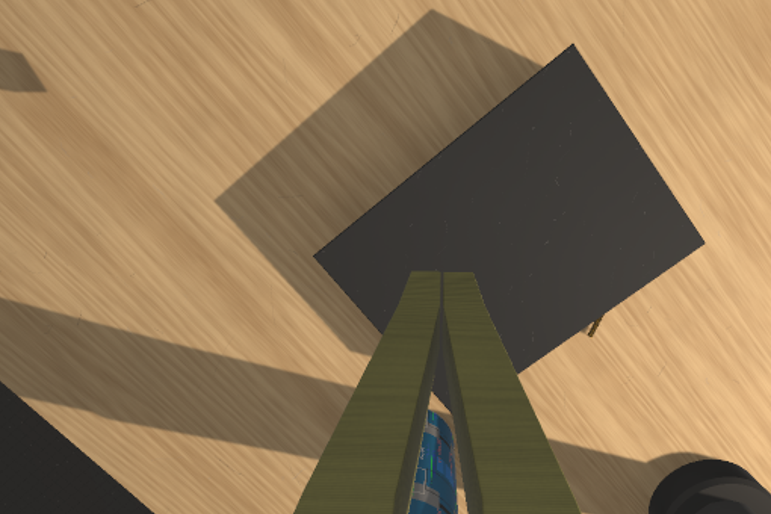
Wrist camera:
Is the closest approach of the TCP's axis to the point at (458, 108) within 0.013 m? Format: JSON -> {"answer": false}
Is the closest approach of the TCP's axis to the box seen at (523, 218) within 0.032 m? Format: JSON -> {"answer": false}
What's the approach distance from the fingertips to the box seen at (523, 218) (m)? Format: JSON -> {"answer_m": 0.095}
